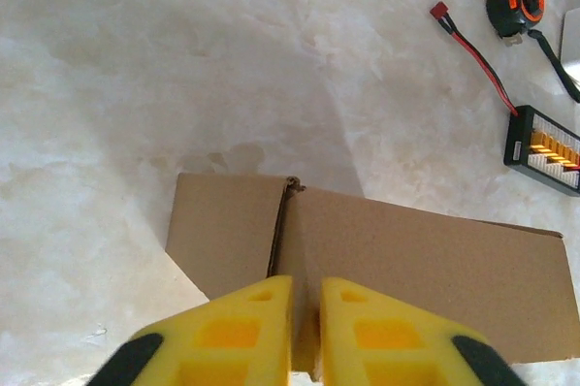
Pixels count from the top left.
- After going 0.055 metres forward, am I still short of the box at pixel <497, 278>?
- no
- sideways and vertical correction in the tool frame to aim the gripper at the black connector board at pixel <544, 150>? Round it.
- 0.26 metres to the right, 0.10 metres down
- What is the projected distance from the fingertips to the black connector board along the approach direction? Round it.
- about 0.30 metres
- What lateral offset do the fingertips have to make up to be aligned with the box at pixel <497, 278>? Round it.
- 0.07 metres to the right
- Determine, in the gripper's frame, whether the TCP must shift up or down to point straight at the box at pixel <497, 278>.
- down
